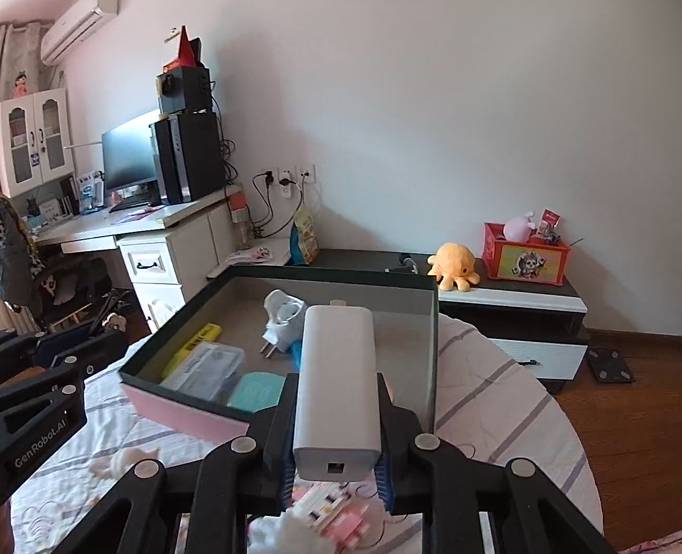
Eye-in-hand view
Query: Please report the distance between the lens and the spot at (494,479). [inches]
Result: Looks like 2.4 in.
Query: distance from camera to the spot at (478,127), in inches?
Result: 42.8 in from the camera.
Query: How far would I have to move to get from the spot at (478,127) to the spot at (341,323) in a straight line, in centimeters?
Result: It's about 127.3 cm.
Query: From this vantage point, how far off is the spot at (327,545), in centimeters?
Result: It's 13.5 cm away.
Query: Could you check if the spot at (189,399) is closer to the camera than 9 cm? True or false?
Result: false
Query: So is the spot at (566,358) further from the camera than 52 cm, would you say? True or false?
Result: true
